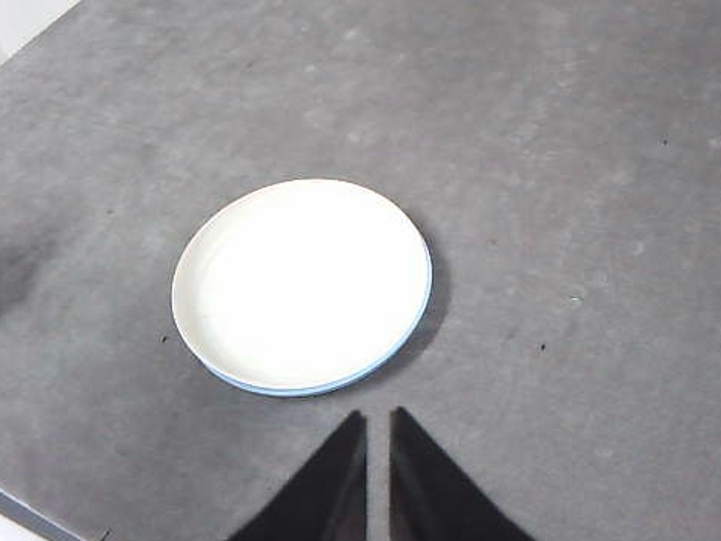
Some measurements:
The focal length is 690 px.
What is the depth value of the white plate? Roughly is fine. 0.56 m.
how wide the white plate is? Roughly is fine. 0.20 m.
